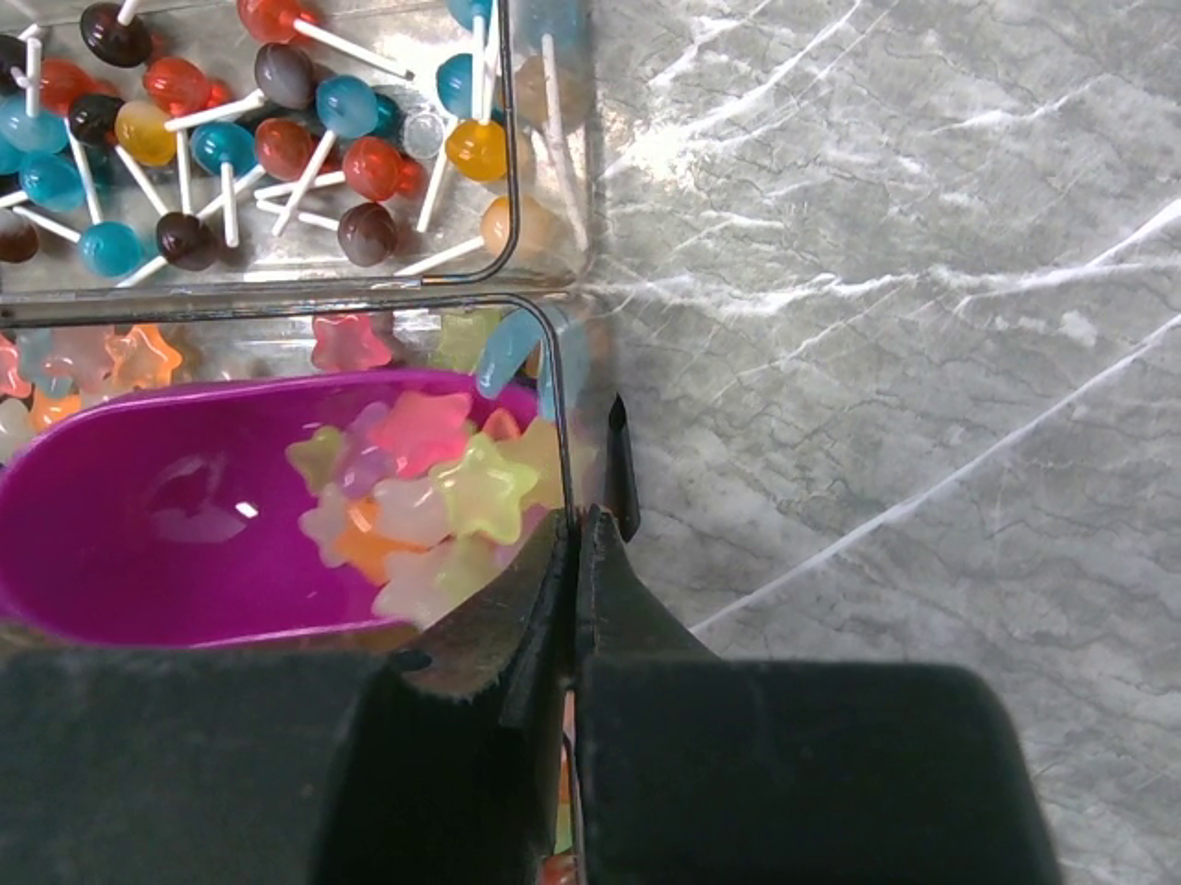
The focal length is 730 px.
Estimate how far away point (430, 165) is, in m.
0.181
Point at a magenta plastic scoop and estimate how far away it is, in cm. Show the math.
Position in the image: (150, 515)
Edges: (257, 382), (279, 637)
Size in pixels = √((279 - 257)² + (637 - 382)²) = 256 px
Physical size ≈ 5.8 cm
Distance = focal length · physical size / size in pixels = 730 · 5.8 / 256 = 16.5 cm
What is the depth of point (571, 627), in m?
0.092
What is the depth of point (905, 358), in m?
0.168
